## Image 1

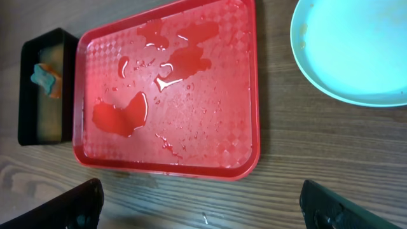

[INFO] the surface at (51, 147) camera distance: 51.4 centimetres.
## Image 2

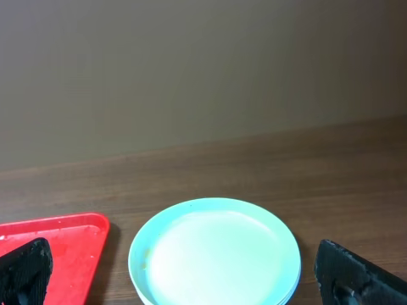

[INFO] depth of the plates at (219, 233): 35.2 centimetres.
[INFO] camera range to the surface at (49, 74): 54.3 centimetres.
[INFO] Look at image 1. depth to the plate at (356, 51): 24.9 centimetres.
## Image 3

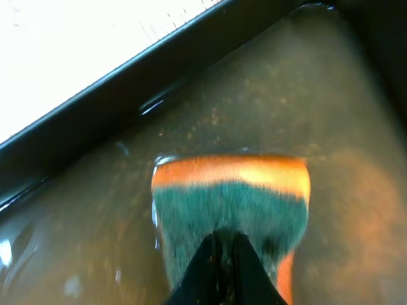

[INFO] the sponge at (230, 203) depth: 8.9 centimetres.
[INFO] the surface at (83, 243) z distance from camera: 10.8 centimetres.
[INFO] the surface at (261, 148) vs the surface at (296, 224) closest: The surface at (296, 224).
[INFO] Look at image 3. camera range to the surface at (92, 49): 10.5 centimetres.
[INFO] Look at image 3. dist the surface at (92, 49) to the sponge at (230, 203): 7.6 centimetres.
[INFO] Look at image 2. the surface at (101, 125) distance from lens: 60.0 centimetres.
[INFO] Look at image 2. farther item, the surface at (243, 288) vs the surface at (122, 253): The surface at (122, 253).
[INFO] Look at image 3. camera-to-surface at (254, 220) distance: 8.9 centimetres.
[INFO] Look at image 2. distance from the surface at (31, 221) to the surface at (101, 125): 26.0 centimetres.
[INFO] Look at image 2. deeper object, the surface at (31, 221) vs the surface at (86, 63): The surface at (86, 63).
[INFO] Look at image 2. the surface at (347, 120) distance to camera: 63.9 centimetres.
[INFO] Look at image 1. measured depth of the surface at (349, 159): 24.8 centimetres.
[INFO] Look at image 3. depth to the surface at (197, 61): 10.3 centimetres.
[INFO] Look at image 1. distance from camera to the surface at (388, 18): 23.7 centimetres.
